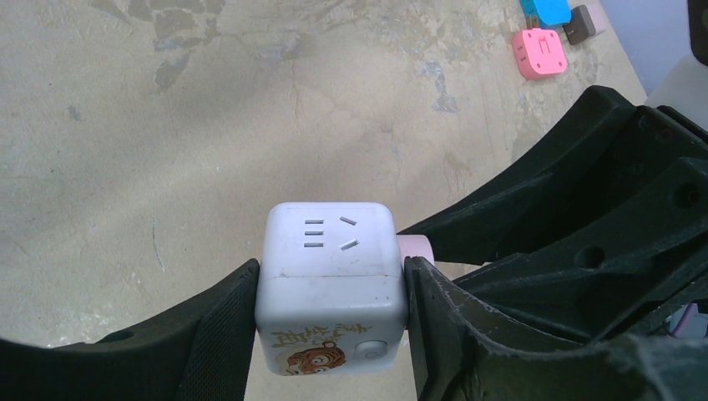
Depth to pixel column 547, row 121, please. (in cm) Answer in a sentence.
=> The distance between the lens and pixel column 547, row 121 is 42.0 cm.
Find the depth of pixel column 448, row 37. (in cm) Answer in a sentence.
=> Pixel column 448, row 37 lies at roughly 37.3 cm from the camera.
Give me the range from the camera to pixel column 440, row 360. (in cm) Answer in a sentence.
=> The photo places pixel column 440, row 360 at a depth of 10.9 cm.
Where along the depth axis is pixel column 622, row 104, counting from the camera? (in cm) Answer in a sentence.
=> From the lens, pixel column 622, row 104 is about 14.4 cm away.
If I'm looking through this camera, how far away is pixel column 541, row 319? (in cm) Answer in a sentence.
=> Pixel column 541, row 319 lies at roughly 14.5 cm from the camera.
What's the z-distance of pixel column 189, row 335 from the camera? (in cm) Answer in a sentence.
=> From the viewpoint of this photo, pixel column 189, row 335 is 7.8 cm away.
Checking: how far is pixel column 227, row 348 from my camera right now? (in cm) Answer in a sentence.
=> The depth of pixel column 227, row 348 is 10.1 cm.
